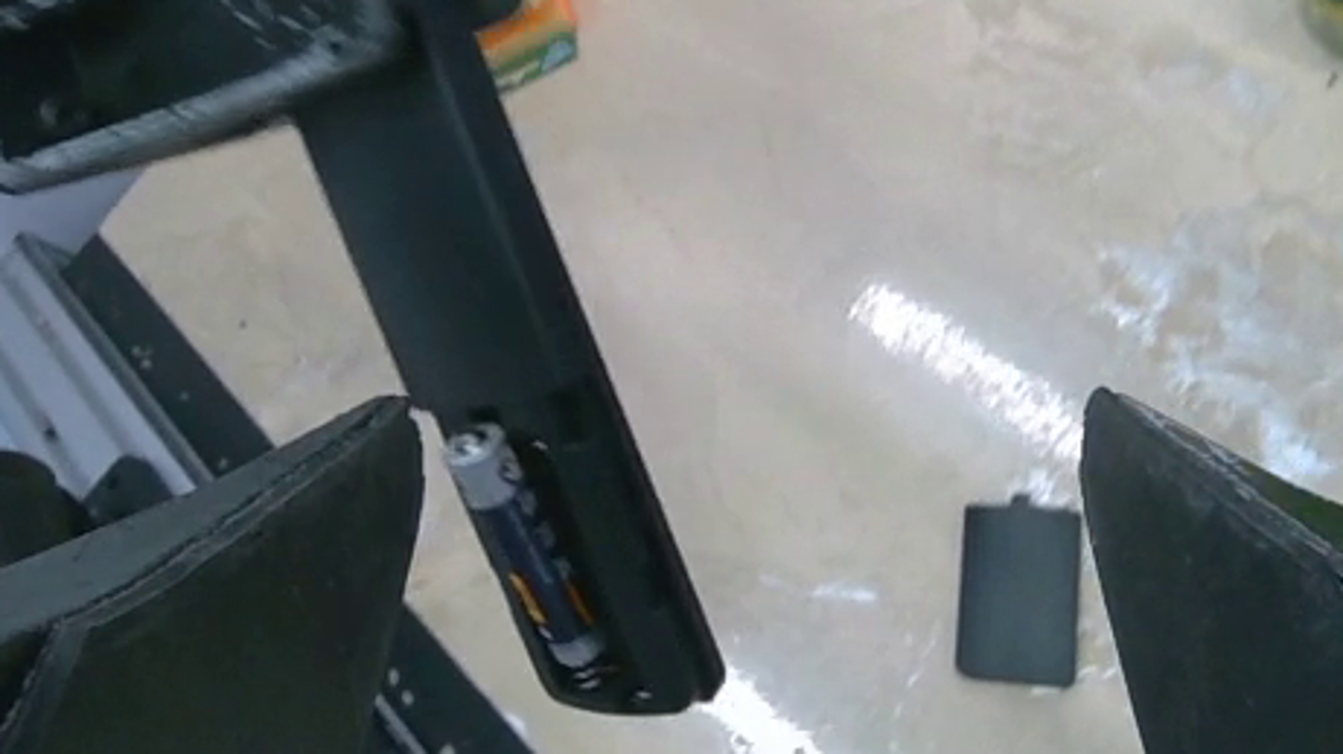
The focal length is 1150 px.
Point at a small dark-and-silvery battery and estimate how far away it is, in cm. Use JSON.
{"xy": [485, 467], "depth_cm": 16.9}
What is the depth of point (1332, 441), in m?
0.352
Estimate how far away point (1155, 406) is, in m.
0.377
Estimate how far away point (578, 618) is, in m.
0.178
